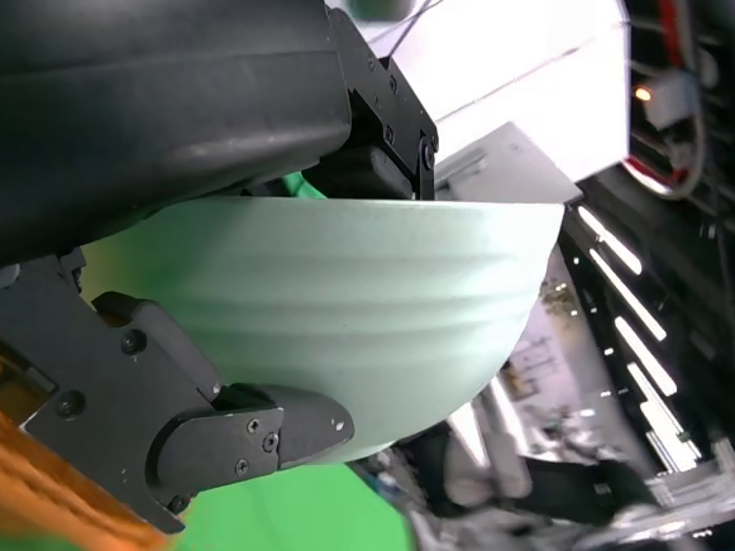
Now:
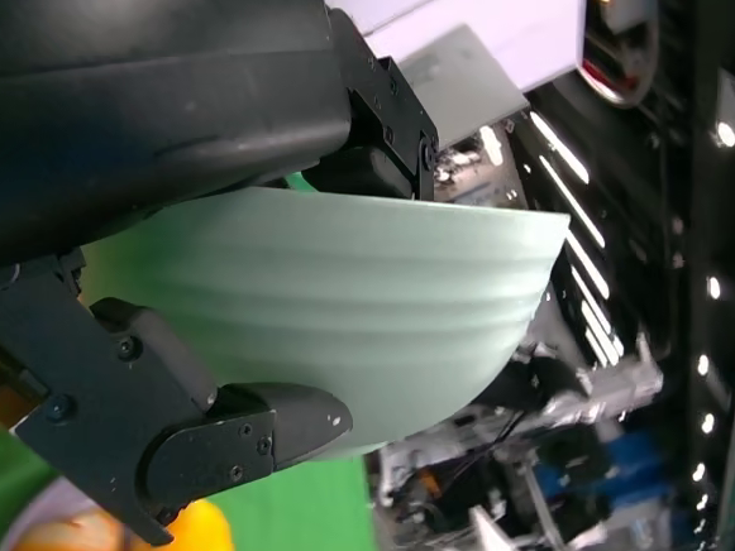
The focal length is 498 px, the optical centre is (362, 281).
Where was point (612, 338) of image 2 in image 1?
[684, 440]
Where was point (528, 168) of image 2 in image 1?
[576, 260]
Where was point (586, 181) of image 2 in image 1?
[638, 272]
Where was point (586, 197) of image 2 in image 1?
[640, 288]
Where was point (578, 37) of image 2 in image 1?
[626, 136]
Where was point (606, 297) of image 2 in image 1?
[670, 394]
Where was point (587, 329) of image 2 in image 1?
[652, 430]
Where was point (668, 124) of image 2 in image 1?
[723, 215]
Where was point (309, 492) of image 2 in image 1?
out of view
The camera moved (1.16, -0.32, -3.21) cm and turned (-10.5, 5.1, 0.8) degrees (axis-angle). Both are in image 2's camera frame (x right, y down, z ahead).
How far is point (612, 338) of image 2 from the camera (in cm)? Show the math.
Same point in image 1: (684, 440)
Lens distortion: small
With the camera's turn undone = (684, 440) rotated by (10.5, -5.1, -0.8) degrees = (615, 335)
Shift in x = 615 - 612 = 3 px, too small to triangulate
Depth by eye ~ 545.9 cm
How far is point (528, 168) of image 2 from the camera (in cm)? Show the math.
Same point in image 1: (576, 260)
Lens distortion: small
With the camera's turn undone = (576, 260) rotated by (10.5, -5.1, -0.8) degrees = (529, 166)
Shift in y = 166 - 168 = -2 px, too small to triangulate
Depth by eye ~ 580.7 cm
